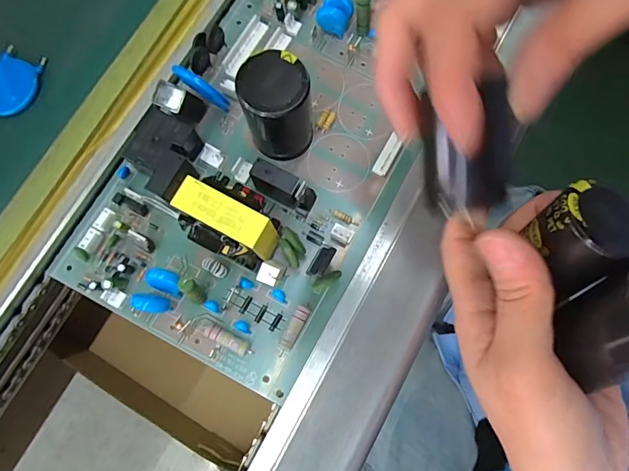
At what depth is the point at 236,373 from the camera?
0.220m

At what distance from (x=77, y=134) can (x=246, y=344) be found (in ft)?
0.472

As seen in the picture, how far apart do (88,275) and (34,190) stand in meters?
0.051

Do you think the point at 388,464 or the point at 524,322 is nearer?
the point at 524,322

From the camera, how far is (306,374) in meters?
0.215

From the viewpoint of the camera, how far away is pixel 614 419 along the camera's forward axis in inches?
6.61

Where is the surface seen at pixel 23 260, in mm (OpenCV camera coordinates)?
(-150, 14, 231)

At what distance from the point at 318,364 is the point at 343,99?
0.496ft

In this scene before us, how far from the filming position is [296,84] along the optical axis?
201 mm

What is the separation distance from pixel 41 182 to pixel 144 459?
0.668 feet

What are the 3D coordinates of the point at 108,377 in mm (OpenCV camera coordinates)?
(-142, 99, 301)

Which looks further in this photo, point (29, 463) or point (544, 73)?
point (29, 463)

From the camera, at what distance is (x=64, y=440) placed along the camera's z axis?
31.1 centimetres

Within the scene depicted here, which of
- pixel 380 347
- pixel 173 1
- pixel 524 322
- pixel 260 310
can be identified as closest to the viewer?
pixel 524 322

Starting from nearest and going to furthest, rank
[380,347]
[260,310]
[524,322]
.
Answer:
[524,322] < [380,347] < [260,310]

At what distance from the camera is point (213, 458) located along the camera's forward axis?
277 millimetres

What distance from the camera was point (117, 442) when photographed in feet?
1.017

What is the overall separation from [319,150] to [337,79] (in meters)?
0.047

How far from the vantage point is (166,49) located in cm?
25.3

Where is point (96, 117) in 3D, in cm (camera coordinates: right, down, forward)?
(-11.6, -6.3, 24.0)

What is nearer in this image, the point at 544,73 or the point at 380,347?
the point at 544,73

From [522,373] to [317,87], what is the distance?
0.627ft

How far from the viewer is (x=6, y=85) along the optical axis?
0.815 ft
